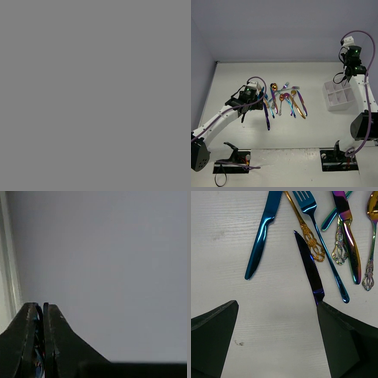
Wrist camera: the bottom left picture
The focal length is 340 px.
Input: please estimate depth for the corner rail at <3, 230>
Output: ~50.5 centimeters
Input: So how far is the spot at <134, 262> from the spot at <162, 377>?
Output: ~34.5 centimeters
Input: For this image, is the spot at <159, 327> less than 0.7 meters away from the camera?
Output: yes
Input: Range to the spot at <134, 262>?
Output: ~37.6 centimeters
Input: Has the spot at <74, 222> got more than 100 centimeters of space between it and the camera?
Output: no
